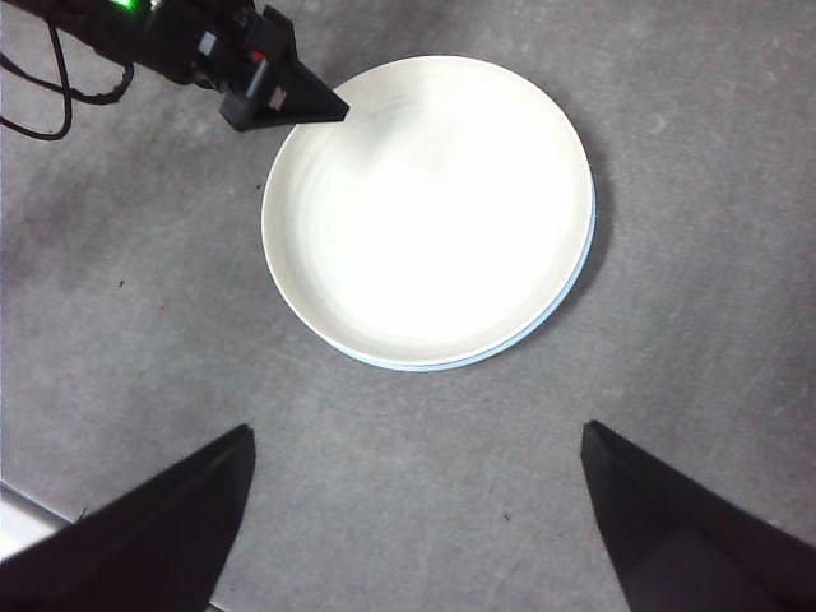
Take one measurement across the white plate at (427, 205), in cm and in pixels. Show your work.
True size ≈ 20.4 cm
Opposite edges: (310, 326), (552, 99)
Size in pixels = √((552 − 310)² + (326 − 99)²) = 332 px
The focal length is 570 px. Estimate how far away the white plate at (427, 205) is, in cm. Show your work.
Depth = focal length × true size ÷ size in pixels = 570 × 20.4 ÷ 332 = 35.0 cm
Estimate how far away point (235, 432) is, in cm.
11.6
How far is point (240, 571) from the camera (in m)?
0.332
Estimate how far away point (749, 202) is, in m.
0.339
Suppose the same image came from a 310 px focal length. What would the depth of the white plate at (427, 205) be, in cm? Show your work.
Depth = focal length × true size ÷ size in pixels = 310 × 20.4 ÷ 332 = 19.0 cm
